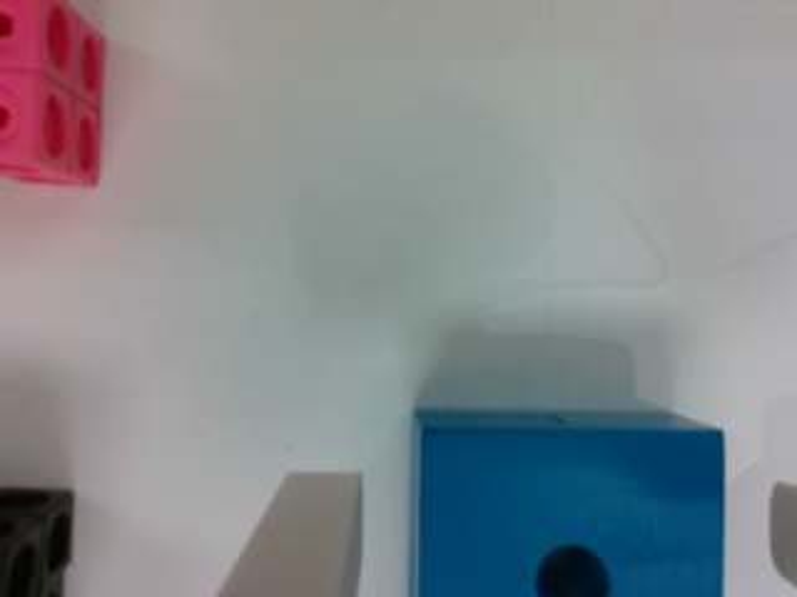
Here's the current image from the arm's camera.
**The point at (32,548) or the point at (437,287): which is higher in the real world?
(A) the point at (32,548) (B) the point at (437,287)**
A

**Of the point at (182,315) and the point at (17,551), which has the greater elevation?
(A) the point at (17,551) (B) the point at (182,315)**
A

